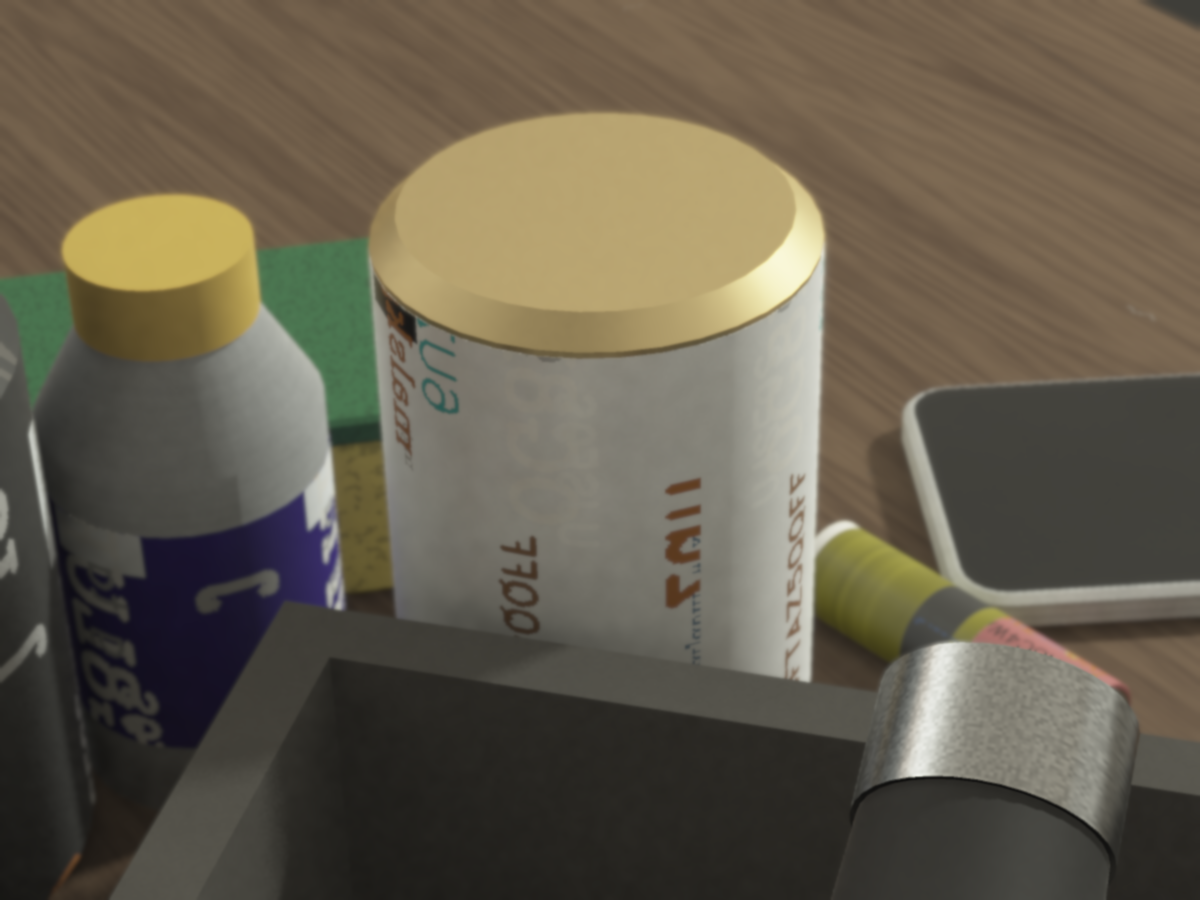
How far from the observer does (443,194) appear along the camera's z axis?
0.395 metres

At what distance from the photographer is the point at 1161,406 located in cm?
55.0

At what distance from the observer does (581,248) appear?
38.1 centimetres

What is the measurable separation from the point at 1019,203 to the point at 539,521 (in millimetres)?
282

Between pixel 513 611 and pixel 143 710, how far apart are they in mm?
90

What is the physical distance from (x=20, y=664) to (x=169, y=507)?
0.034 metres

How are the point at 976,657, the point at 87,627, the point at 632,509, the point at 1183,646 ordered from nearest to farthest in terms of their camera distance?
the point at 976,657 < the point at 632,509 < the point at 87,627 < the point at 1183,646

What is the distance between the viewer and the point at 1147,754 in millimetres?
362

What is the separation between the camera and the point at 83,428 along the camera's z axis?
43.0cm

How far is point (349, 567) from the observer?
511 millimetres

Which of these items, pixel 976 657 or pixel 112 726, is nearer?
pixel 976 657

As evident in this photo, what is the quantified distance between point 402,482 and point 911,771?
0.127 meters

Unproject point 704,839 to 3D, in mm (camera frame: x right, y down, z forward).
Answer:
(15, 55, 383)

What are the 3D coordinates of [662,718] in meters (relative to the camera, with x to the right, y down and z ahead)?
(0.009, 0.037, 0.372)

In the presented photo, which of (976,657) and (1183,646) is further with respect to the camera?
(1183,646)

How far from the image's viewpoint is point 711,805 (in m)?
0.379

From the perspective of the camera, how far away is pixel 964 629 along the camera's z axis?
0.477m
